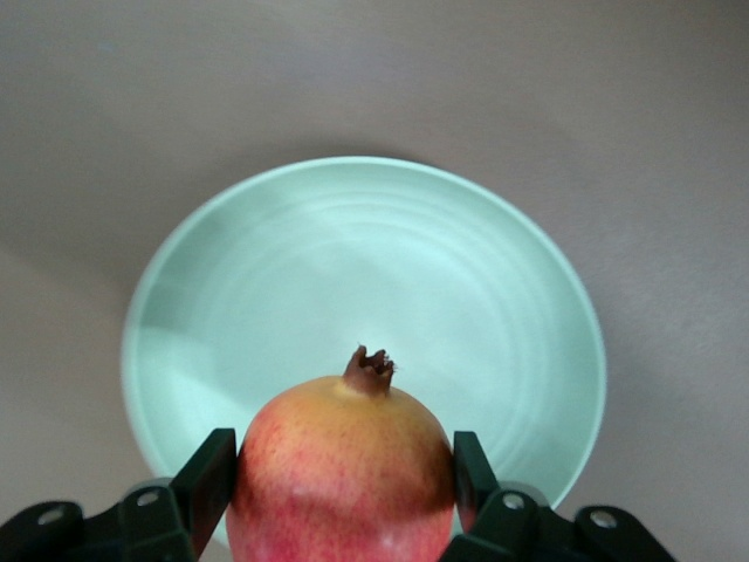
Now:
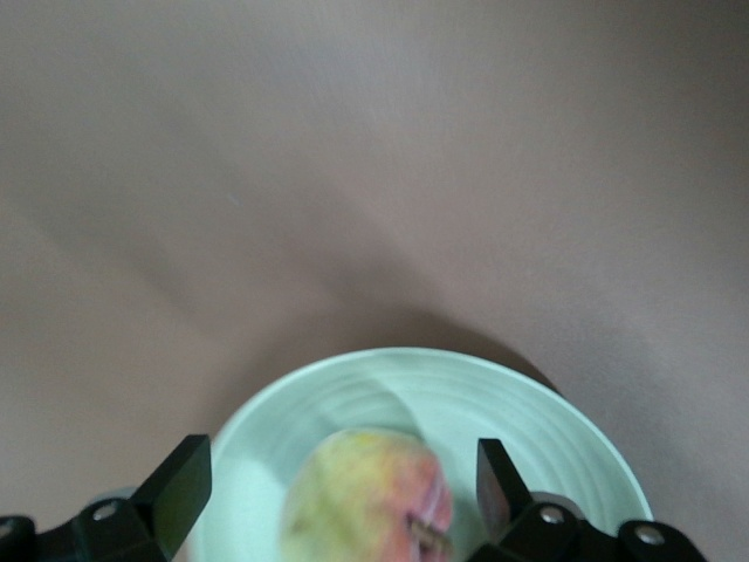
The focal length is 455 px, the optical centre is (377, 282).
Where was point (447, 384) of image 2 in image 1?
[366, 199]
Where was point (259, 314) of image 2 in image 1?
[164, 159]
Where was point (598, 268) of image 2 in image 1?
[505, 52]
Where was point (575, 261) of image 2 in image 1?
[480, 48]
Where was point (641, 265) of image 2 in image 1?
[548, 42]
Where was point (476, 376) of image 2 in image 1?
[393, 182]
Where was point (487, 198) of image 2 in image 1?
out of view
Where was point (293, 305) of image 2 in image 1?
[197, 142]
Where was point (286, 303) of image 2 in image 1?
[190, 142]
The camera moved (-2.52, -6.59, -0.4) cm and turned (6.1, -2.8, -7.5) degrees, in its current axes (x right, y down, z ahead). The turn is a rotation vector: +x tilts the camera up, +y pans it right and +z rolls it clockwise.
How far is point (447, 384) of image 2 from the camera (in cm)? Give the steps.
In image 1: (366, 199)
Lens distortion: small
Corrected for the turn = (366, 199) rotated by (-6.1, 2.8, 7.5) degrees = (396, 249)
Parallax in y = 249 − 384 = -135 px
Pixels from centre = 249 − 282 = -33 px
Depth = (focal length × move down − pixels from centre × move ahead) ÷ parallax = (455 × (-6.59) − (-33) × (-0.4)) ÷ (-135) = (-2998.45 − 13.2) ÷ (-135) = -3011.65 ÷ (-135) = 22.3 cm
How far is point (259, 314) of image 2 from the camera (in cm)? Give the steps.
In image 1: (164, 159)
Lens distortion: small
Corrected for the turn = (164, 159) rotated by (-6.1, 2.8, 7.5) degrees = (209, 188)
Parallax in y = 188 − 314 = -126 px
Pixels from centre = 188 − 282 = -94 px
Depth = (focal length × move down − pixels from centre × move ahead) ÷ parallax = (455 × (-6.59) − (-94) × (-0.4)) ÷ (-126) = (-2998.45 − 37.6) ÷ (-126) = -3036.05 ÷ (-126) = 24.1 cm
